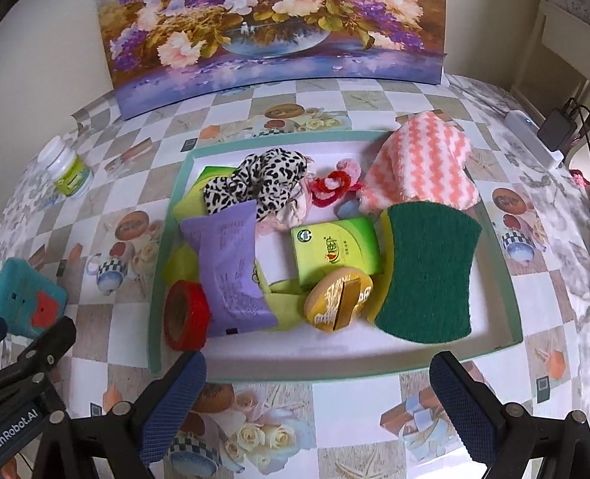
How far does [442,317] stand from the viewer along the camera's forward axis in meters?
0.156

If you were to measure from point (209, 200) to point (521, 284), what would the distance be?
297 millimetres

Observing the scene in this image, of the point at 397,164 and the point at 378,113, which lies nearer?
the point at 397,164

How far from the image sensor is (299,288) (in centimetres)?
20.3

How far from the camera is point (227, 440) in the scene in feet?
0.514

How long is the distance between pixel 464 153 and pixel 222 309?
255 millimetres

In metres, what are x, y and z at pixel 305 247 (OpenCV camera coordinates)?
(0.008, 0.006, 0.198)

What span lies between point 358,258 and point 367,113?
0.233 metres

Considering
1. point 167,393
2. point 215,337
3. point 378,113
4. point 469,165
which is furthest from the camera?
point 378,113

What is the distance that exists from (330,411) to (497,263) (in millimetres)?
186

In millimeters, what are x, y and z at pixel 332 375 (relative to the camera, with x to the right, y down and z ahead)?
(26, 98, 175)

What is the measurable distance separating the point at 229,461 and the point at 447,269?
8.50 inches

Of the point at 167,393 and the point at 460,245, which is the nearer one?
the point at 167,393

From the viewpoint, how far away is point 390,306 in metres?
0.162

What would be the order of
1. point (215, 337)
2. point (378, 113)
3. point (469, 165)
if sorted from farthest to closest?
point (378, 113) → point (469, 165) → point (215, 337)

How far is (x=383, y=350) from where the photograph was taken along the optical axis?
0.588 feet

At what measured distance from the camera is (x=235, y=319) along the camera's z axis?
174 millimetres

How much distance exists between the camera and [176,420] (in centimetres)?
7.2

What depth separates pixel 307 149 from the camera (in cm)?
28.1

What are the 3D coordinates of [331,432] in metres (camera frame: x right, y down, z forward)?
(0.024, 0.137, 0.155)

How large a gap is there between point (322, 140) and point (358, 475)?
0.309m

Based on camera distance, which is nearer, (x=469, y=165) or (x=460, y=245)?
(x=460, y=245)

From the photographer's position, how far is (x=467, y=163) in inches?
10.69
